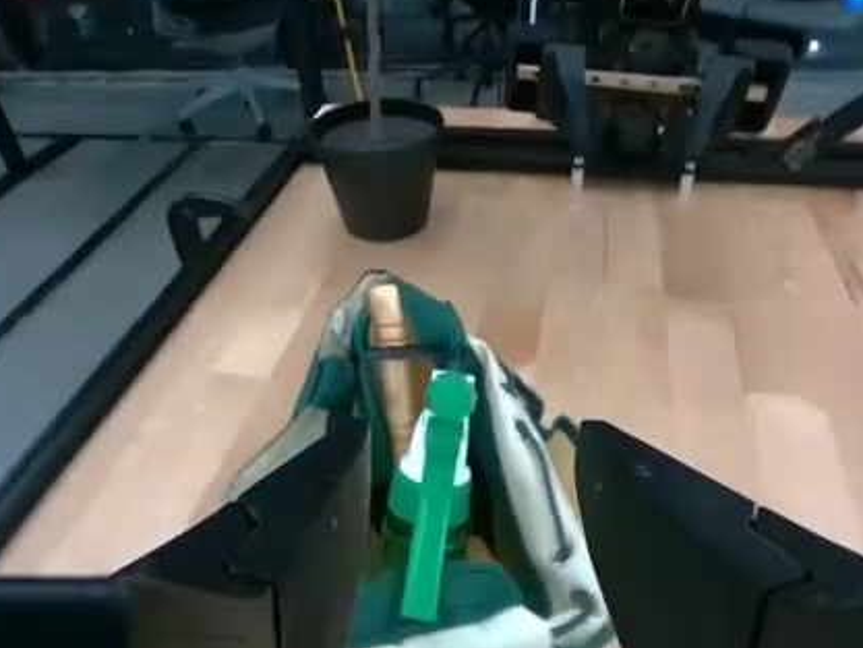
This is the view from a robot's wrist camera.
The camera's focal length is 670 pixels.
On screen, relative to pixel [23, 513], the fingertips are higher.
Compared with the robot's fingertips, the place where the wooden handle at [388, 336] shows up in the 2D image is higher.
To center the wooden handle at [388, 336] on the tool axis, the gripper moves 21mm to the left and 52mm down.
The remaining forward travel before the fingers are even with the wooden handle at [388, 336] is 192mm.
